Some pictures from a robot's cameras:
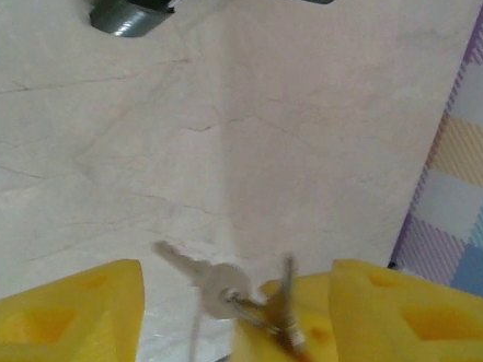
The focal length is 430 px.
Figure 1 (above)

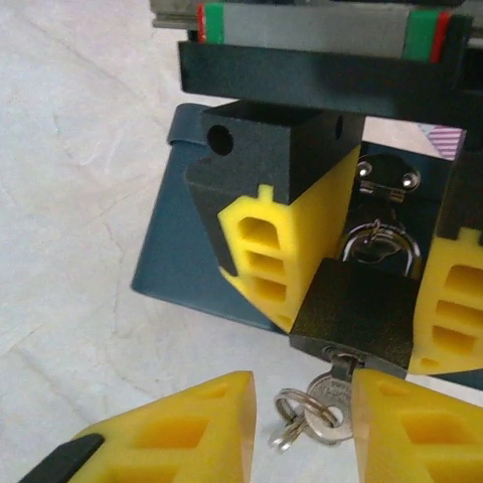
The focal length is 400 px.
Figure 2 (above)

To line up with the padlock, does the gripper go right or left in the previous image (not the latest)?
left
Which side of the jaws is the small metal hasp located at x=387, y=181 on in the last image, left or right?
right
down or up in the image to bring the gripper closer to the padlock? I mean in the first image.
up
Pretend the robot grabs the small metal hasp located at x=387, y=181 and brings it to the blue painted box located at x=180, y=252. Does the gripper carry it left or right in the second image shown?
left
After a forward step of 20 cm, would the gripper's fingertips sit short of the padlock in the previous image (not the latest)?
No
